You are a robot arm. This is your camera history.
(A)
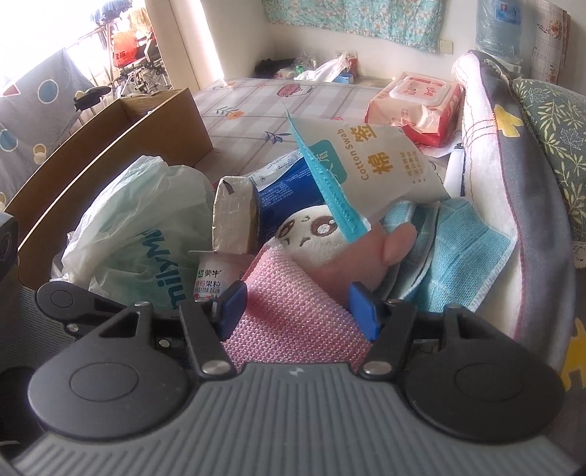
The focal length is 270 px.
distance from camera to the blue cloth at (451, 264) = 15.8 cm
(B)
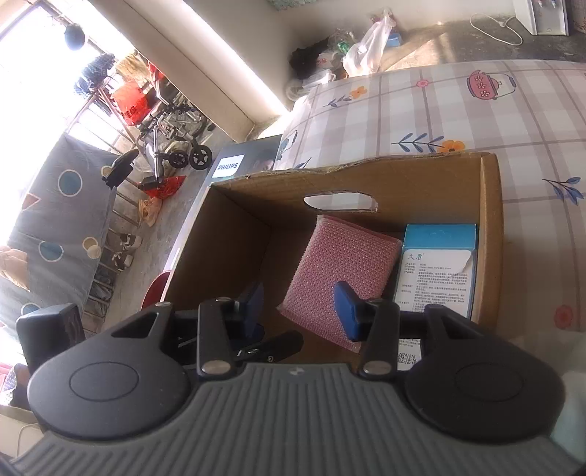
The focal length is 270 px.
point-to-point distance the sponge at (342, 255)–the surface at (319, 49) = 159.2 cm
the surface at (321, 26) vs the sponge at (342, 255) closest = the sponge at (342, 255)
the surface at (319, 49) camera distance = 142.7 cm
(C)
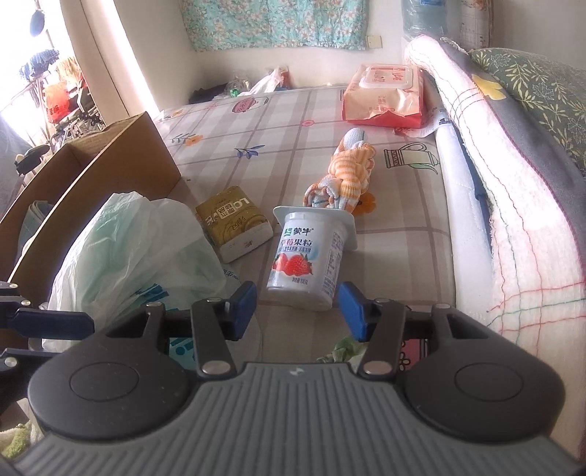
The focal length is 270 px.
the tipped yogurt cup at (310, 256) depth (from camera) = 18.5 cm
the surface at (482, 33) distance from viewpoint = 99.6 cm
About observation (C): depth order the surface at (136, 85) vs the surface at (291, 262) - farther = the surface at (136, 85)
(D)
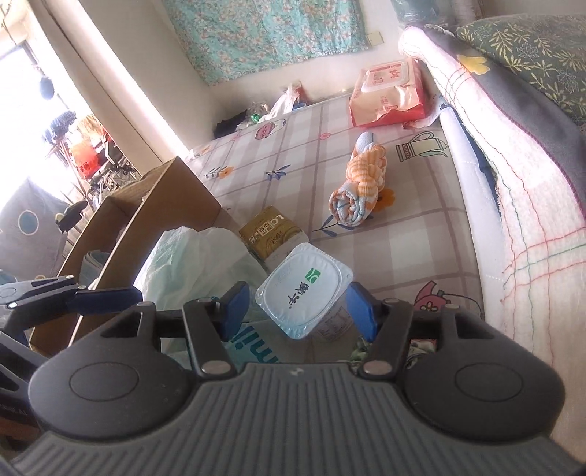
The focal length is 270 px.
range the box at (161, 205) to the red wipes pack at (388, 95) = 35.3 cm
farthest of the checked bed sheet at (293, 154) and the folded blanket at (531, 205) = the checked bed sheet
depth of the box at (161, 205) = 34.2 cm
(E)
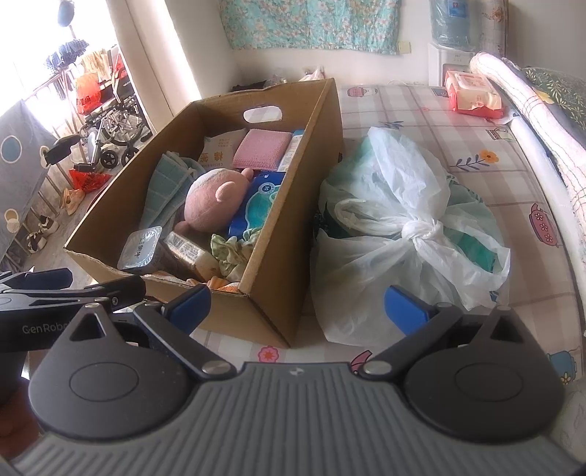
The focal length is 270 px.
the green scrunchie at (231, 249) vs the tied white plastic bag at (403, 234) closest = the tied white plastic bag
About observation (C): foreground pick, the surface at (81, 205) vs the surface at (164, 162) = the surface at (81, 205)
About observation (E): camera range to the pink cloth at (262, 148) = 44.5 cm
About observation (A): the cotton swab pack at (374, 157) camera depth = 18.9 cm
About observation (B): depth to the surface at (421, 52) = 112.1 cm
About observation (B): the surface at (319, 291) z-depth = 26.4 cm
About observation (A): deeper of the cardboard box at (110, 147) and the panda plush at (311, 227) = the cardboard box
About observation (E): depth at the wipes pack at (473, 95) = 43.1 cm
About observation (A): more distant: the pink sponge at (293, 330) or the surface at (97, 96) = the surface at (97, 96)
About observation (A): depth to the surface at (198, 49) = 143.7 cm
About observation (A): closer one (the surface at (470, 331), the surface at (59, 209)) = the surface at (470, 331)
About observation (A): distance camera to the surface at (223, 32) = 138.4 cm
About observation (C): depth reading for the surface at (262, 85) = 150.4 cm
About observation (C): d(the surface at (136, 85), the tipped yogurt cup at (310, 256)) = 172.5 cm
